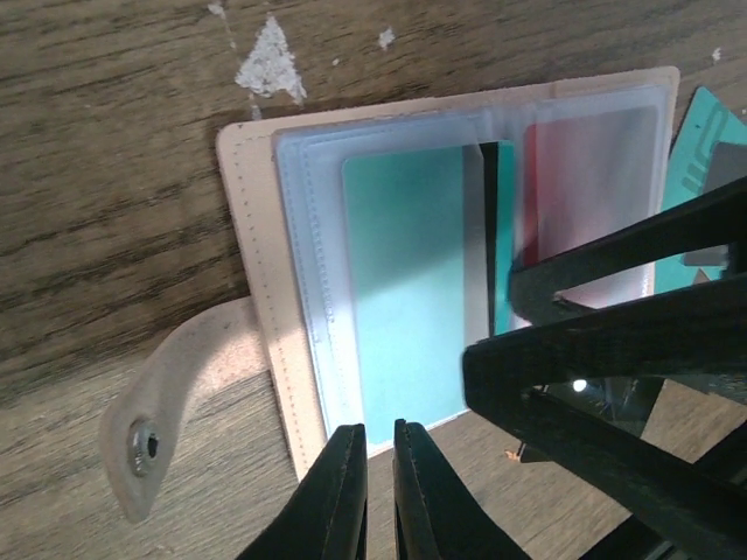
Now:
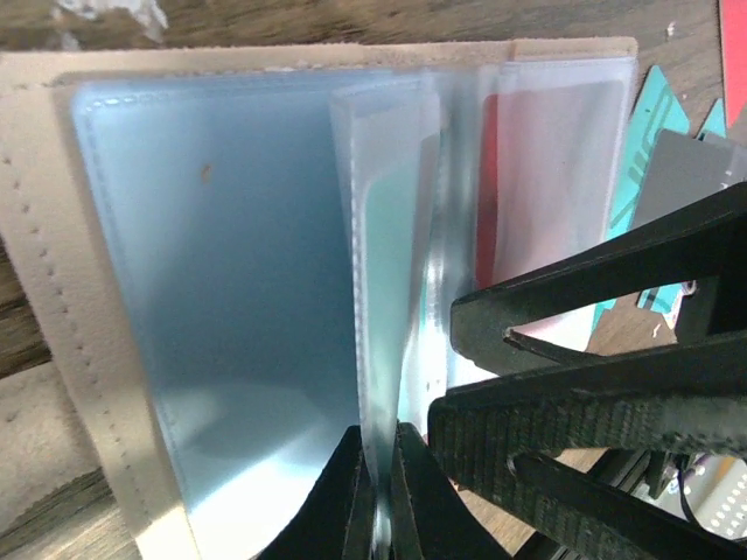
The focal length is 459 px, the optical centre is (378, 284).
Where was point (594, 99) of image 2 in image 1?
[633, 120]
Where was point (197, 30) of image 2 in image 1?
[323, 97]
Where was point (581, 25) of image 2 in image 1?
[614, 62]
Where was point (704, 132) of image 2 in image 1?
out of view
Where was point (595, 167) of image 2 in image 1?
[640, 178]
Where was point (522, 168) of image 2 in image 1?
[562, 179]
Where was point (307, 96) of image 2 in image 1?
[388, 132]
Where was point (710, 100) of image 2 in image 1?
out of view
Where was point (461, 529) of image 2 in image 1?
on the gripper
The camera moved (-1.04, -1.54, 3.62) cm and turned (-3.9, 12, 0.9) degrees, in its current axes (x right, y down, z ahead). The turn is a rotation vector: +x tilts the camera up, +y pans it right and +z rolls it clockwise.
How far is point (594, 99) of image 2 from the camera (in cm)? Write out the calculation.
Match in image 1: (633, 120)
Lens distortion: small
With the camera's turn undone = (633, 120) rotated by (3.9, -12, -0.9) degrees = (521, 97)
Disparity in x = 521 - 594 = -73 px
Pixels from centre = 521 - 378 = 143 px
Depth = (focal length * move right - pixels from centre * move ahead) / disparity = (459 * (-1.04) - 143 * 3.62) / (-73) = (-477.36 - 517.66) / (-73) = -995.02 / (-73) = 13.6 cm
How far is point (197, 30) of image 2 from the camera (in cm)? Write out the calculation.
Match in image 1: (323, 97)
Lens distortion: small
With the camera's turn undone = (323, 97) rotated by (3.9, -12, -0.9) degrees = (214, 50)
Disparity in y = 50 - 30 = 20 px
Pixels from centre = 50 - 284 = -234 px
Depth = (focal length * move down - pixels from centre * move ahead) / disparity = (459 * (-1.54) - (-234) * 3.62) / 20 = (-706.86 - (-847.08)) / 20 = 140.22 / 20 = 7.0 cm
